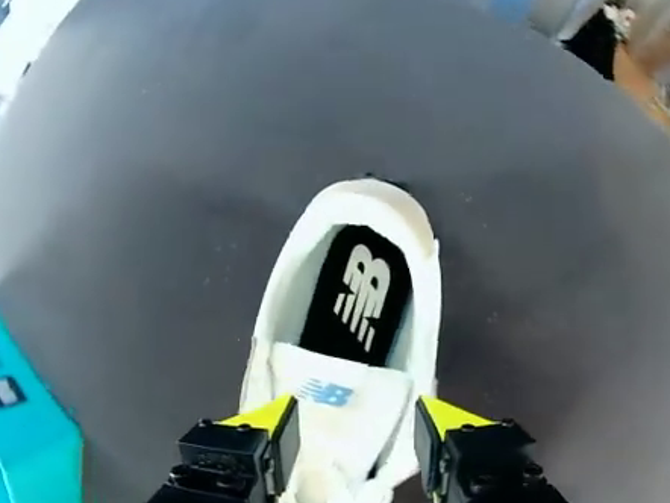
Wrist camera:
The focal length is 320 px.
Operator: Where along the depth axis is pixel x=279, y=346, counting from the camera? (Unit: inches)
Robot: Approximately 5.8 inches
Operator: What's the camera's distance to pixel x=417, y=347? (Unit: inches)
Robot: Approximately 5.6 inches
Operator: Find the depth of pixel x=588, y=194. (Unit: inches)
Robot: Approximately 8.5 inches
Operator: What's the depth of pixel x=567, y=367 in this frame? (Unit: inches)
Robot: Approximately 8.0 inches
Operator: How far does pixel x=458, y=315 sit from pixel x=256, y=267? (Unit: inches)
Robot: Approximately 6.2 inches
Operator: What's the 3D distance pixel x=444, y=108 to pixel x=588, y=194? (Unit: inches)
Robot: Approximately 5.9 inches
Operator: From the camera, how far is pixel x=256, y=267? (Unit: inches)
Robot: Approximately 9.6 inches
Operator: How much is the distance from pixel x=417, y=347 to pixel x=567, y=367? (Unit: inches)
Robot: Approximately 6.8 inches
